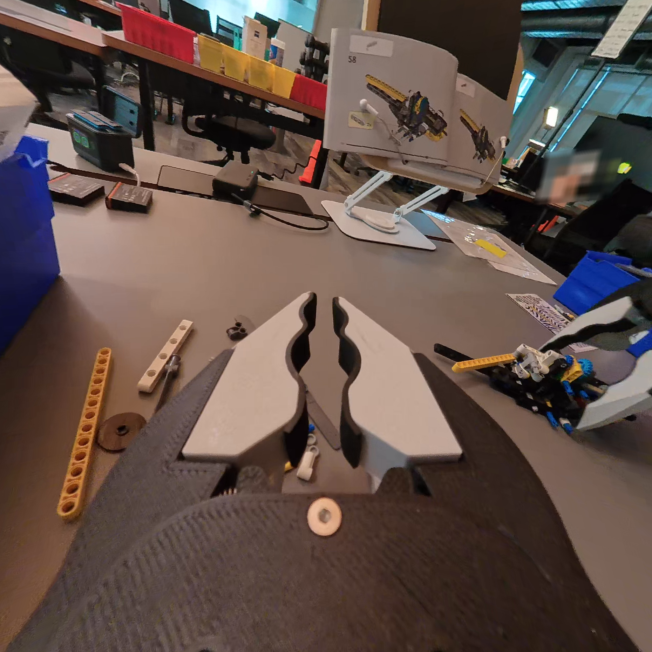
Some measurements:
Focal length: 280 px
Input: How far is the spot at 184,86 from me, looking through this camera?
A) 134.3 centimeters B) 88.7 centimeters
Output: A
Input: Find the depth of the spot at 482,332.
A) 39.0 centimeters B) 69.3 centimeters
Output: A
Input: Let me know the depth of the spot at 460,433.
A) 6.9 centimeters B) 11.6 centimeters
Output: A
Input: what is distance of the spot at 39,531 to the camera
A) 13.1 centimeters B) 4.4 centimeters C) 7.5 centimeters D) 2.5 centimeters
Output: A
